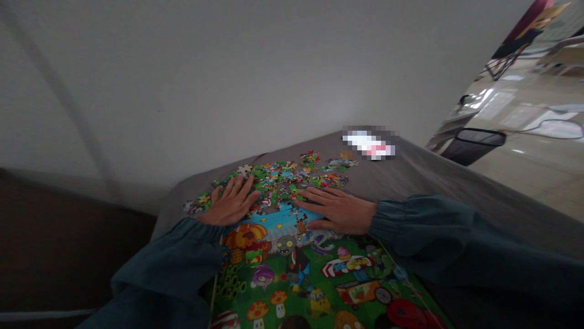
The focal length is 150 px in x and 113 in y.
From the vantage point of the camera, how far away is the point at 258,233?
0.282 meters

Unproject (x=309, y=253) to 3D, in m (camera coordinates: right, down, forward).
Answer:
(0.022, 0.195, 0.242)

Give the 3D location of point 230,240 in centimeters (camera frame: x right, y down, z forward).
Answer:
(-12.6, 19.2, 28.0)

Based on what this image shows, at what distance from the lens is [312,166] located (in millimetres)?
401

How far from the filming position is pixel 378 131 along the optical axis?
0.482m

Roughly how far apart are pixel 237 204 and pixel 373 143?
40.8cm

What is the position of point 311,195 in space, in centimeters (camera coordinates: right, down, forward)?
(3.1, 8.7, 31.0)

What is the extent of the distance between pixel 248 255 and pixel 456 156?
1.520m

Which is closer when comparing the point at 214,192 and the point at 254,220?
the point at 254,220

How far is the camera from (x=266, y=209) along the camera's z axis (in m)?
0.325

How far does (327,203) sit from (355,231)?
7.2 cm

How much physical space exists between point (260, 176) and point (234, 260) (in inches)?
9.25

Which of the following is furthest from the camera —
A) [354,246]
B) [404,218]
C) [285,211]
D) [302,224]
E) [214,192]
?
[214,192]

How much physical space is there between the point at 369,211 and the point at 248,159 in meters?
0.379

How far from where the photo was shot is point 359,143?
1.437 feet

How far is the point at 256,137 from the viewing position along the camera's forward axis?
49.3cm

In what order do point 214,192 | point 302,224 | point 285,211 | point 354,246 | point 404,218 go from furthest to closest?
point 214,192 → point 285,211 → point 302,224 → point 354,246 → point 404,218

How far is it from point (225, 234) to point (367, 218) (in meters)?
0.270

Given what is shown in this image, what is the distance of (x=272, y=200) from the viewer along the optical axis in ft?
1.107

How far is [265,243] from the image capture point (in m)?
0.265

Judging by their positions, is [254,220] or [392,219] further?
[254,220]

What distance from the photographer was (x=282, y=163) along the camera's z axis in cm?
42.8

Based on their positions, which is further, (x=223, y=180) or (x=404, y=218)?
(x=223, y=180)
